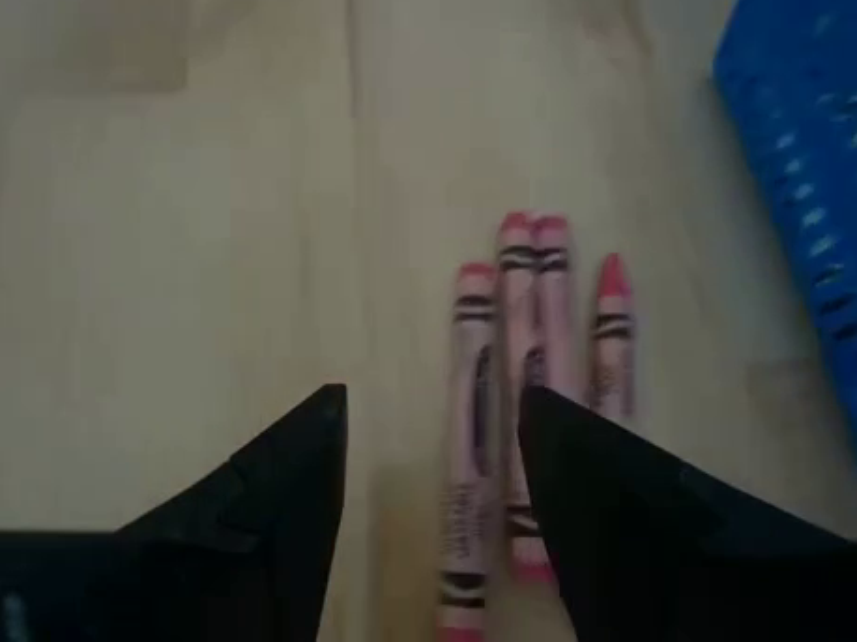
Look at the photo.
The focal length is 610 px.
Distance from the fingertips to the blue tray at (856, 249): 10.2cm.
